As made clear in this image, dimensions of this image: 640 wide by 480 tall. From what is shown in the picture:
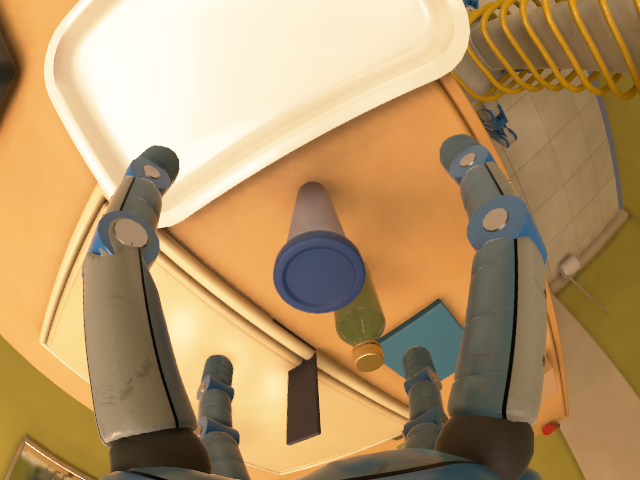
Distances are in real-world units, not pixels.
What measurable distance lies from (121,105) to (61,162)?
0.12 meters

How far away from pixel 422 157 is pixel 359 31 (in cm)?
13.4

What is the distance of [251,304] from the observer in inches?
13.04

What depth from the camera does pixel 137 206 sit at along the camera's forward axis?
0.224 feet

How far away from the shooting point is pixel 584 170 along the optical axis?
1.21 metres

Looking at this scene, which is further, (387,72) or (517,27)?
(517,27)

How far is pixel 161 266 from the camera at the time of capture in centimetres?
28.8

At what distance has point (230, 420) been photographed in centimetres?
12.0

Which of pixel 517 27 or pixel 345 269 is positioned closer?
pixel 345 269

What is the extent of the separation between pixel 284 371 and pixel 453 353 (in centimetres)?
25.3

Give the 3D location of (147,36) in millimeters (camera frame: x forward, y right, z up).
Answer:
(190, -159, 188)

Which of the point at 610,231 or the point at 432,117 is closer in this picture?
the point at 432,117

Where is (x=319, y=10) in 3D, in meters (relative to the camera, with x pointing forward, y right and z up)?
(0.195, 0.000, 0.195)

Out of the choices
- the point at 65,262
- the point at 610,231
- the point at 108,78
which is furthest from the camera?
the point at 610,231

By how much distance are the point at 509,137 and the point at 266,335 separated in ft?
3.53

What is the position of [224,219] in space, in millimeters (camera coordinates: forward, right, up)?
(286, -97, 21)

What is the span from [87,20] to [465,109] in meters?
0.39

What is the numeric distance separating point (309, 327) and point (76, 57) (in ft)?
1.38

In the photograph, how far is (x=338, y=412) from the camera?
1.424ft

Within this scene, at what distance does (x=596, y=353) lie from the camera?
101.0 cm

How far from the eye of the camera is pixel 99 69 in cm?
19.6

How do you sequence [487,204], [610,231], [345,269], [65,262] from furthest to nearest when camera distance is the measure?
1. [610,231]
2. [65,262]
3. [345,269]
4. [487,204]

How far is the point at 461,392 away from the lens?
4.3cm
